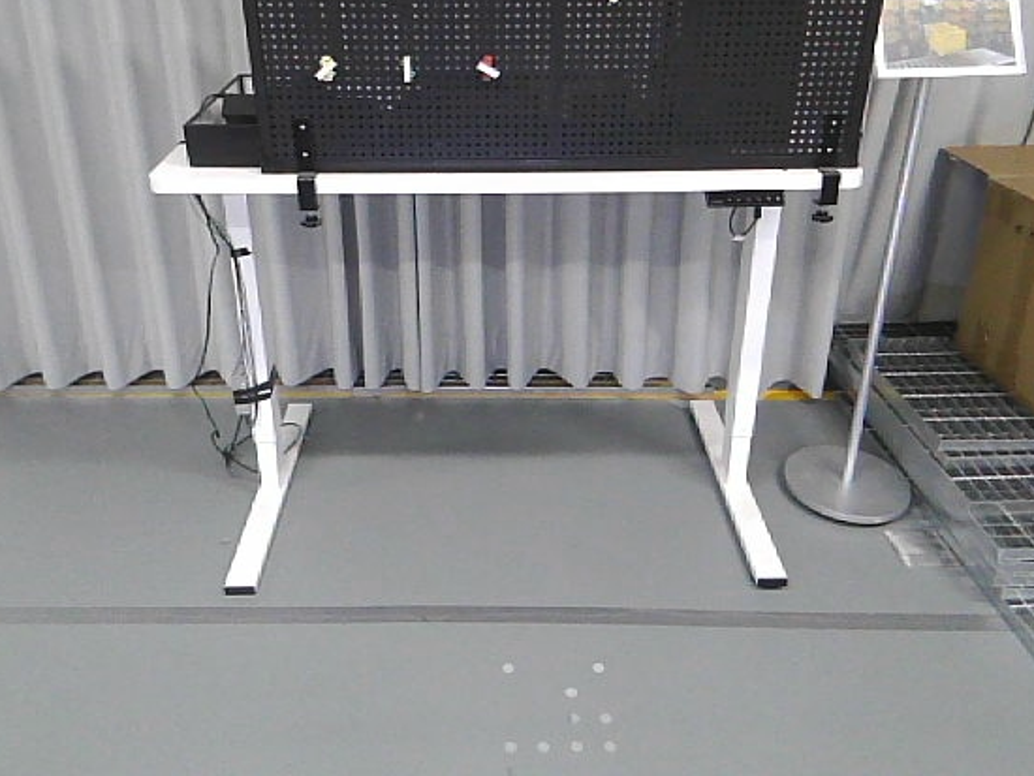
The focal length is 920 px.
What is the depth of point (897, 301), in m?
2.572
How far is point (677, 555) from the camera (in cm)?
195.9
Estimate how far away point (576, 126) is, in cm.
151.2
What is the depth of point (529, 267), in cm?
233.7
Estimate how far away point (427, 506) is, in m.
2.068
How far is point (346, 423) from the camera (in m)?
2.389
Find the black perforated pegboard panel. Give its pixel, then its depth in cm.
(420, 23), 141.9 cm
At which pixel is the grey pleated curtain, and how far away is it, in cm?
(59, 31), 214.1 cm
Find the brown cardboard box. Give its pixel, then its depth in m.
(1018, 241), 1.984 m
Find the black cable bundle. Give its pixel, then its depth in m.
(228, 372), 2.480 m
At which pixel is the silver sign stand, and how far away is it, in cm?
(957, 17), 168.1 cm
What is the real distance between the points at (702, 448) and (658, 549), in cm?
38.1
